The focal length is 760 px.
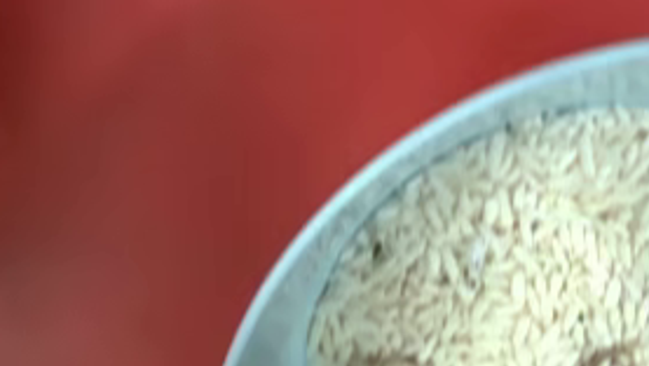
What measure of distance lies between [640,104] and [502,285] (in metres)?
0.035

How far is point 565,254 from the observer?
0.124 meters

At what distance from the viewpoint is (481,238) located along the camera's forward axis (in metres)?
0.124

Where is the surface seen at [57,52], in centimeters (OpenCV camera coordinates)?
(-4.7, -2.3, 13.5)

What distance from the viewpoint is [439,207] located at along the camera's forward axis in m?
0.124

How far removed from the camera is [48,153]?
0.138 meters

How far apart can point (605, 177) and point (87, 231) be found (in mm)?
91

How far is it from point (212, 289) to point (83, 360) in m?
0.030

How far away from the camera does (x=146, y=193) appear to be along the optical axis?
0.455 feet

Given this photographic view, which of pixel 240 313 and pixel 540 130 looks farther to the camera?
pixel 240 313

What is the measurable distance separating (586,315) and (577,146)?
2.8 cm

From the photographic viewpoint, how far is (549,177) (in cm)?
12.3

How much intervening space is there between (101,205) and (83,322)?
0.024 m

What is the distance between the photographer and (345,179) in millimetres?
137

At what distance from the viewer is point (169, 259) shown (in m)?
0.141

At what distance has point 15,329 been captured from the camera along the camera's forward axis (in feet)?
0.474

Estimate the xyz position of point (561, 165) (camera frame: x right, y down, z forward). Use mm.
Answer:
(37, -2, 122)

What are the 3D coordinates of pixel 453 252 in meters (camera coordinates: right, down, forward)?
(0.021, 0.011, 0.124)

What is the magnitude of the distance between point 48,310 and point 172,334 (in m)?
0.025
